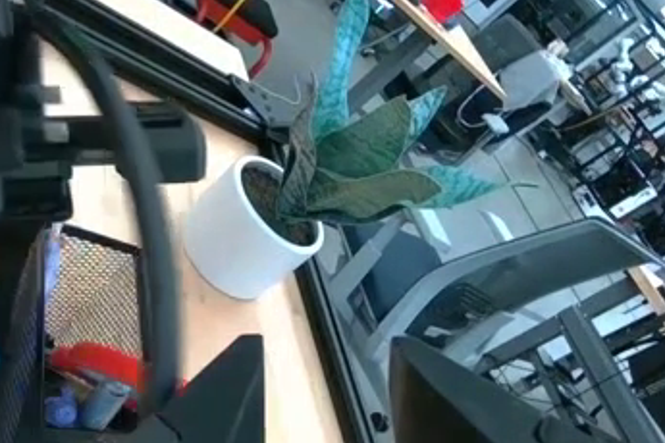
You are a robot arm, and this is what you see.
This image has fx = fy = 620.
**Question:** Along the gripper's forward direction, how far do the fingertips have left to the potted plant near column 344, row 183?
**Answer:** 30.7 cm.

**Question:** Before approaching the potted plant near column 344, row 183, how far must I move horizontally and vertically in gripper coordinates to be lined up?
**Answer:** Right: 4.3 cm; down: 4.6 cm.

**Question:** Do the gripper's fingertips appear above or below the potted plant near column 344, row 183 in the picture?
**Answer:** Below.

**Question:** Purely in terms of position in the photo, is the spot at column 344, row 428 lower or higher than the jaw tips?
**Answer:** Lower.

